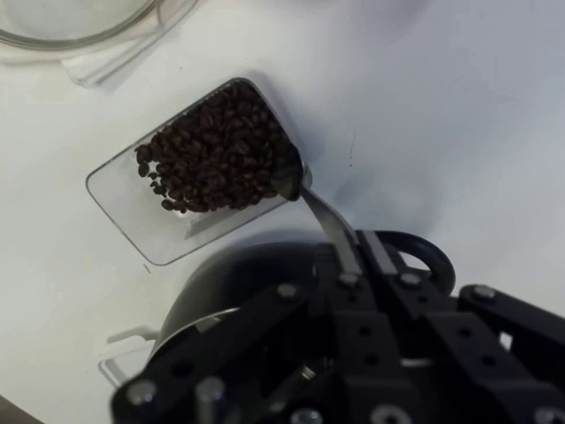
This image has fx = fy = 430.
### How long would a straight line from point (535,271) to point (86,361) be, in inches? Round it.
roughly 19 inches

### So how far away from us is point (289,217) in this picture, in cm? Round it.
I'd say 38 centimeters.

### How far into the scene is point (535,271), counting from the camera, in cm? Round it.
It's roughly 38 centimeters from the lens.

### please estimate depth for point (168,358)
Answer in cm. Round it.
9 centimeters or so.

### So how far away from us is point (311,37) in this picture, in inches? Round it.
I'd say 12 inches.

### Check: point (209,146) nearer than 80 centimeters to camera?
Yes.

